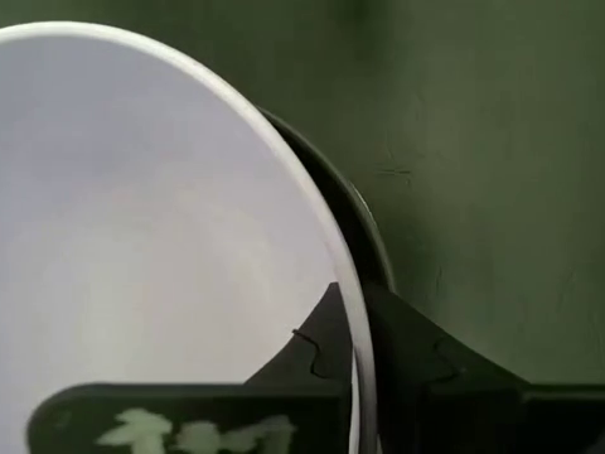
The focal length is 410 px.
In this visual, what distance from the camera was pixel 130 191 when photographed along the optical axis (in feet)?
0.452

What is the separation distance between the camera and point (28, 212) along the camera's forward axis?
0.140 m

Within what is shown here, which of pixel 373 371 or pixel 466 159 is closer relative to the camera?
pixel 373 371

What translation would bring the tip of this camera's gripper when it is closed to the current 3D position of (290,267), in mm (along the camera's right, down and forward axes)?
(-18, -7, 14)

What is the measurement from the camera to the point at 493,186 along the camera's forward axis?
0.787ft

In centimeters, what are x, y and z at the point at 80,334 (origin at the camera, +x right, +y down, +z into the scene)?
(-8.1, 3.9, 14.9)

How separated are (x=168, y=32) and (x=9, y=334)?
22.5 cm

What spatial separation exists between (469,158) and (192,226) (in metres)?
0.179

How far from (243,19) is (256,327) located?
0.223 metres

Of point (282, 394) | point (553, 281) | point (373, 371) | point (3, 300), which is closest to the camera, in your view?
point (282, 394)

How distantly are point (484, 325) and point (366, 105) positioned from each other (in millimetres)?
155

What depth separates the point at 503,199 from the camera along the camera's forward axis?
239 mm

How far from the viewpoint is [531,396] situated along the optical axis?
0.110 ft

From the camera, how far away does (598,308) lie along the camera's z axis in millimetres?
228

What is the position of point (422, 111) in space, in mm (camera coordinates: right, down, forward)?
(74, -71, 249)

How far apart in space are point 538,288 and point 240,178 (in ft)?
0.662

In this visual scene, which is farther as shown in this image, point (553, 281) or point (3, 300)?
point (553, 281)

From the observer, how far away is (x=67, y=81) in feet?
0.364

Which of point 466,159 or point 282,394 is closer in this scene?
point 282,394

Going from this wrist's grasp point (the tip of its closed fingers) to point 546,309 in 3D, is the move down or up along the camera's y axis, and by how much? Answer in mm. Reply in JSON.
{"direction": "down", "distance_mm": 30}

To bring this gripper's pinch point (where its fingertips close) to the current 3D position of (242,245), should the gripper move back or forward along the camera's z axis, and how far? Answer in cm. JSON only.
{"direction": "forward", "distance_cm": 2.3}

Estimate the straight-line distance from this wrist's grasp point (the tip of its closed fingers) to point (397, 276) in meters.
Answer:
0.152

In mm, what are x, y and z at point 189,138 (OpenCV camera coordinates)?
(-33, -26, 120)

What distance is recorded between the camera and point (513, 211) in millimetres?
238

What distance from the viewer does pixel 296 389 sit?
1.38 inches

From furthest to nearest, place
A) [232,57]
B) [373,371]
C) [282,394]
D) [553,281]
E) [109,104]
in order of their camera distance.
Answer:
[232,57], [553,281], [109,104], [373,371], [282,394]
